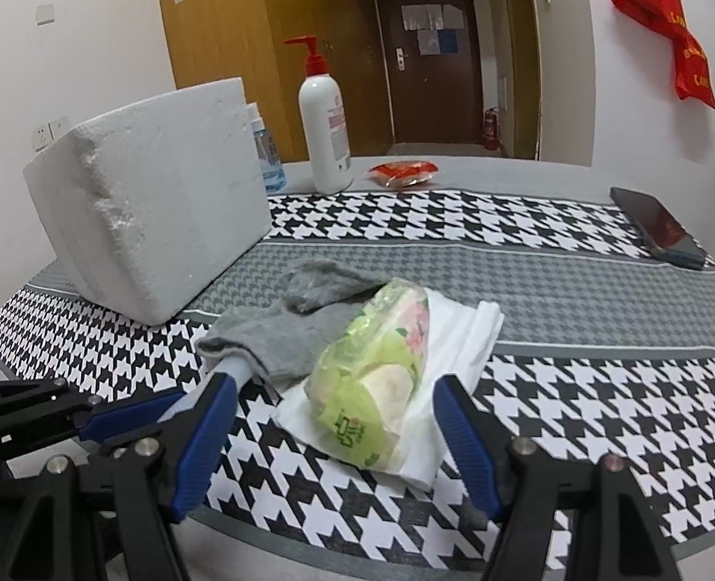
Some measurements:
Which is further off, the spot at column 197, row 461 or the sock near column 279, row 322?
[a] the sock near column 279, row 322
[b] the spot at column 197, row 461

[a] the sock near column 279, row 322

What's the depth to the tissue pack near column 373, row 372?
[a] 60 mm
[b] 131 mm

[b] 131 mm

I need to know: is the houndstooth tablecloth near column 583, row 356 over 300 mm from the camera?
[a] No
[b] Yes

[a] No

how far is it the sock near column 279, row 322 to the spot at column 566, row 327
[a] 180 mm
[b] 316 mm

[a] 180 mm

